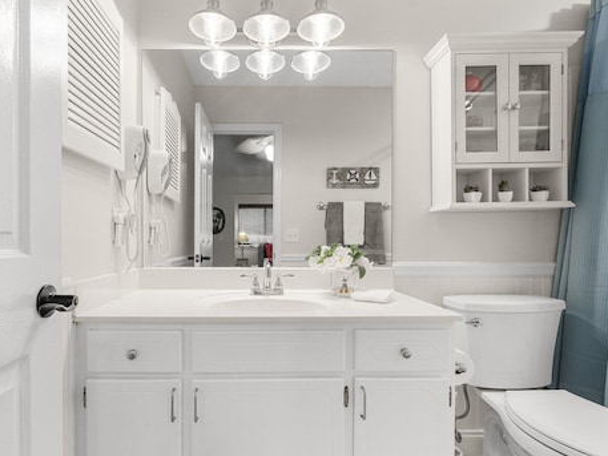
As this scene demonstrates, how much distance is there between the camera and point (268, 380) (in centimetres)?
132

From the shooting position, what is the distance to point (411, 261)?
2077 mm

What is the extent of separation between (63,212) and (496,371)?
5.84 feet

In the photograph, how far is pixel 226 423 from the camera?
51.0 inches

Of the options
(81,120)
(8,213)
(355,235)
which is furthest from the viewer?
(355,235)

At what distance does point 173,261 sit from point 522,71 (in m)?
1.79

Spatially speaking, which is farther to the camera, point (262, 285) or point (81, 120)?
point (262, 285)

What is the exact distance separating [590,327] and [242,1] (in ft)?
7.11

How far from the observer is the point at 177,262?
1931 millimetres

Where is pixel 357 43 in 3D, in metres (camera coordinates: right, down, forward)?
(0.24, -0.88, 2.06)

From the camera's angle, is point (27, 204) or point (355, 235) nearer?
point (27, 204)

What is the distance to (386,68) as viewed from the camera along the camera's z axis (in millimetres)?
2084

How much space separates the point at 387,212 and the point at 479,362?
2.53 feet

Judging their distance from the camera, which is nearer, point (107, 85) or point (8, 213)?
point (8, 213)

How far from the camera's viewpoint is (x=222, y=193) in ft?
6.50

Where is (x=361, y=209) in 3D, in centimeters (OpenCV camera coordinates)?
(27, -9, 204)

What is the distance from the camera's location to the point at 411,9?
211 centimetres

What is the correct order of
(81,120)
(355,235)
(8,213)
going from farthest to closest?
(355,235) > (81,120) > (8,213)

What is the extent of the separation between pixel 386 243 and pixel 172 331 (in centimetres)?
115

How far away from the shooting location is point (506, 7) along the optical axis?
84.9 inches

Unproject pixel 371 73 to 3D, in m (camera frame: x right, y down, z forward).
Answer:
(0.31, -0.73, 2.07)

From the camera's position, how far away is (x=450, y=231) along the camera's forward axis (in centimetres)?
212

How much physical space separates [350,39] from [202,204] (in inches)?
41.6
